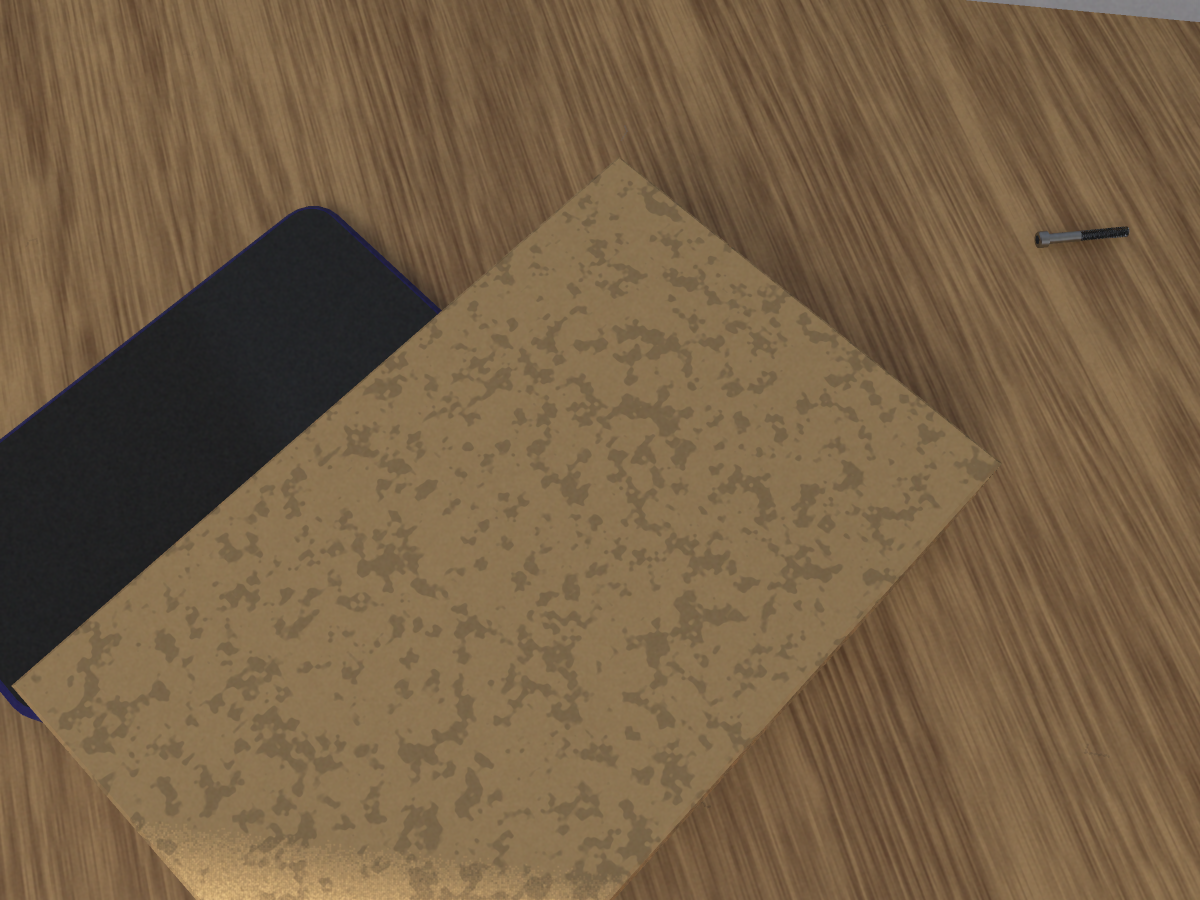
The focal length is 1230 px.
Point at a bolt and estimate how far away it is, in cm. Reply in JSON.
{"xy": [1076, 236], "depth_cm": 34.1}
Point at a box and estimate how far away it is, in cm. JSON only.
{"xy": [514, 581], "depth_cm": 26.0}
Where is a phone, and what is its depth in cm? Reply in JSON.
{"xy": [185, 421], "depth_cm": 31.3}
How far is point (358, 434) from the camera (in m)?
0.273
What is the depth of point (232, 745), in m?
0.247
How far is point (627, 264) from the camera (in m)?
0.290
